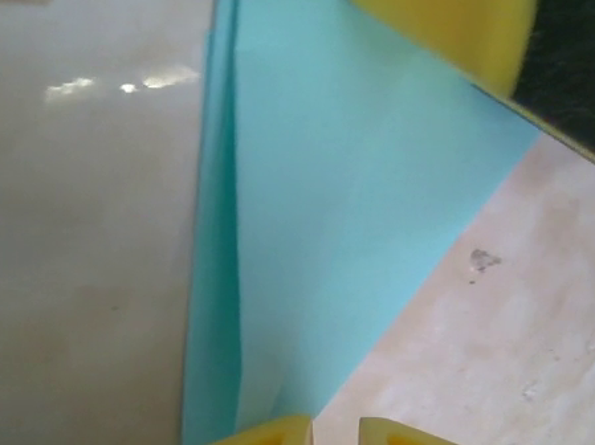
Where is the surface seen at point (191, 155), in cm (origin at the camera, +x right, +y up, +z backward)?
(-1.6, 1.0, -8.2)

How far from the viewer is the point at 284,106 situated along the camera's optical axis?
0.090 meters

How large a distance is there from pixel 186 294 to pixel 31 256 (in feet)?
0.077

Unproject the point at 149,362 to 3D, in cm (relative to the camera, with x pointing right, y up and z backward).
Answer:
(-2.4, -2.3, -8.5)

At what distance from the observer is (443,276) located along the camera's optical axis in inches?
4.77

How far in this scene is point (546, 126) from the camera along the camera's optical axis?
0.060 m

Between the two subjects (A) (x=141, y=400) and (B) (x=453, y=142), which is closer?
(A) (x=141, y=400)

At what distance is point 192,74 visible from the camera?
8.0cm

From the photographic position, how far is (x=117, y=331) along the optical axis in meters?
0.081

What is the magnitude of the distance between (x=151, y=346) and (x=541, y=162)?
0.107m

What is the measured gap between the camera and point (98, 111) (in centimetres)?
7.4

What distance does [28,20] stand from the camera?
68 millimetres

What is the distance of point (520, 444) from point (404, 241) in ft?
0.316

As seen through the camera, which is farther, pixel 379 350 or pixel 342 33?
pixel 379 350

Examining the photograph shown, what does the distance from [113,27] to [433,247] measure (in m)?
0.078

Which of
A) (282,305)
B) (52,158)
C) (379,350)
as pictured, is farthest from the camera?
(379,350)

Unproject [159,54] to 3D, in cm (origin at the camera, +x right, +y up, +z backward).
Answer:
(-2.0, 2.4, -7.7)

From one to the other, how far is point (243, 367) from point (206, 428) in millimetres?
13

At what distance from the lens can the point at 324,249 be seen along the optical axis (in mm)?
95

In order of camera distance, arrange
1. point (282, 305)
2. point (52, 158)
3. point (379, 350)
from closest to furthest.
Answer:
point (52, 158)
point (282, 305)
point (379, 350)

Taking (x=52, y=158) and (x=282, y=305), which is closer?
(x=52, y=158)

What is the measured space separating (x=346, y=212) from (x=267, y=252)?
1.8 centimetres

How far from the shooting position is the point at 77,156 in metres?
0.074
